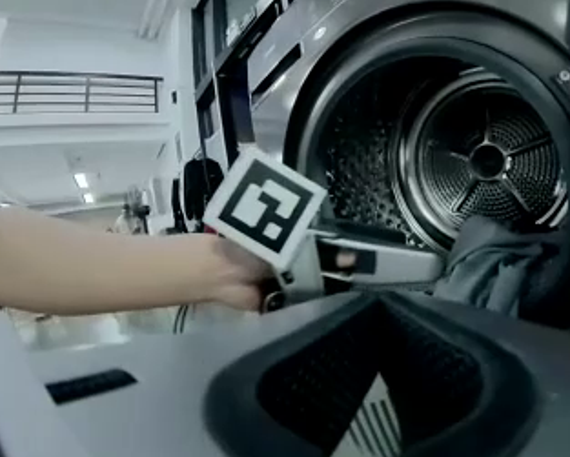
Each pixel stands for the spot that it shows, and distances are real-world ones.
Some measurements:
distance from the spot at pixel (232, 137) to the spot at pixel (201, 133) is roughly 99cm
The depth of the spot at pixel (332, 73) is 34cm.
The spot at pixel (308, 172) and the spot at pixel (201, 133) differ in depth, and the closer of them is the spot at pixel (308, 172).
Out of the spot at pixel (232, 137) and the spot at pixel (319, 259), the one further from the camera is the spot at pixel (232, 137).
From the viewpoint of this photo, the spot at pixel (330, 166) is 48cm away.
The 3D distance between the spot at pixel (330, 166) and the spot at pixel (332, 73) comes to 17cm.
The picture puts the spot at pixel (228, 99) at a depth of 347cm.
Straight-line distance, the spot at pixel (228, 99) to the spot at pixel (319, 259): 375cm.
